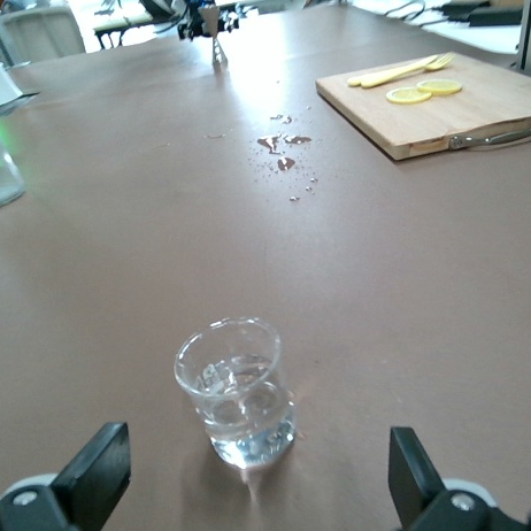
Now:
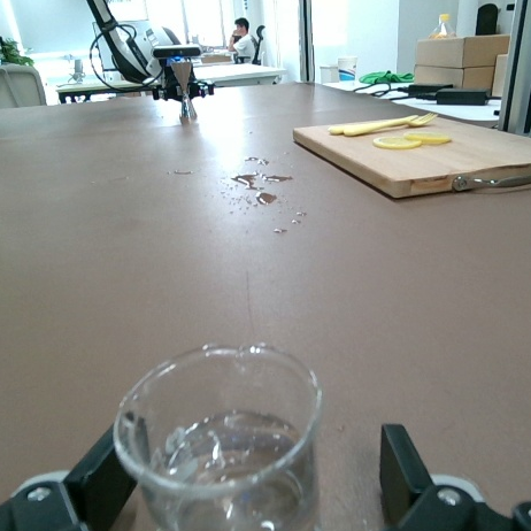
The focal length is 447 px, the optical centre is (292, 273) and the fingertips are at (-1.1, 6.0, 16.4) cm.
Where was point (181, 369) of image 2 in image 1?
[204, 336]
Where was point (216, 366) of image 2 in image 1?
[226, 331]
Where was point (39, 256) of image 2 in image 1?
[108, 230]
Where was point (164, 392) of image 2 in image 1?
[197, 349]
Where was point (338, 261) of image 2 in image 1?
[338, 228]
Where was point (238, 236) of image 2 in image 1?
[260, 205]
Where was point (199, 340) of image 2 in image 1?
[226, 308]
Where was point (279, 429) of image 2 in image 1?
[262, 363]
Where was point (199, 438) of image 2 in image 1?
[222, 369]
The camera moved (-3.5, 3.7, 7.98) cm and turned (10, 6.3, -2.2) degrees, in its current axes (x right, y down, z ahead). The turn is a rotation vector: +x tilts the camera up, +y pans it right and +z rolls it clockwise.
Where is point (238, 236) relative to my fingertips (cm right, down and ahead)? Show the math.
Match in image 1: (260, 205)
Lens distortion: small
Corrected for the turn = (260, 205) rotated by (-10, -6.3, 2.2) degrees = (212, 281)
Parallax in y = 281 - 236 = 45 px
Pixels from centre = 281 - 273 = 8 px
Depth = (focal length * move down - pixels from centre * move ahead) / parallax = (447 * 3.7 - 8 * 7.98) / 45 = (1653.9 - 63.84) / 45 = 1590.06 / 45 = 35.3 cm
Right of the camera = (x - centre x) * depth / focal length = (238 - 292) * 35.3 / 447 = -4.3 cm
Down from the camera = (y - centre y) * depth / focal length = (236 - 273) * 35.3 / 447 = -2.9 cm
Offset = (right, down, depth) - fingertips = (-4.3, -2.9, 35.3) - (-1.1, 6.0, 16.4) = (-3.2, -8.9, 18.9) cm
Would closing now pinch that exact spot? no
